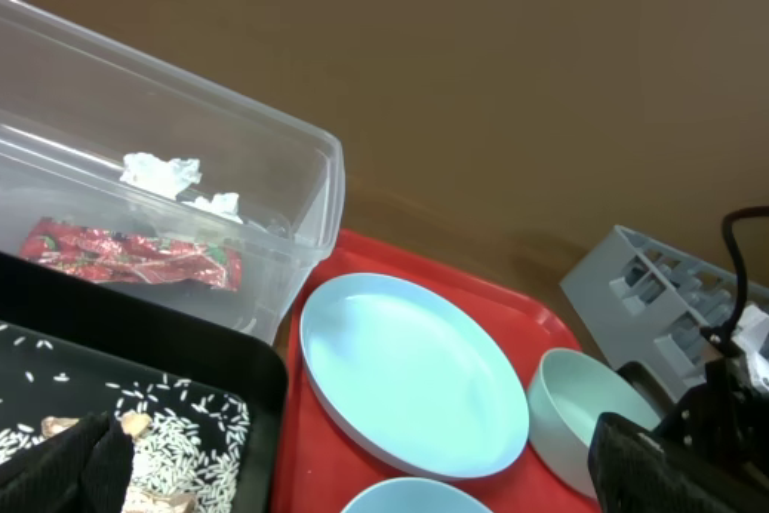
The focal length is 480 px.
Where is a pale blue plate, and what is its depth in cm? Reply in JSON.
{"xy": [414, 380], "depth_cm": 36.4}
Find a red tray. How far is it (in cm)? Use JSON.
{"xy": [328, 469], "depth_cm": 27.6}
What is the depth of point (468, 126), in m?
0.581
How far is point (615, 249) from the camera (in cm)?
56.8
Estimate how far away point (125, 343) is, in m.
0.270
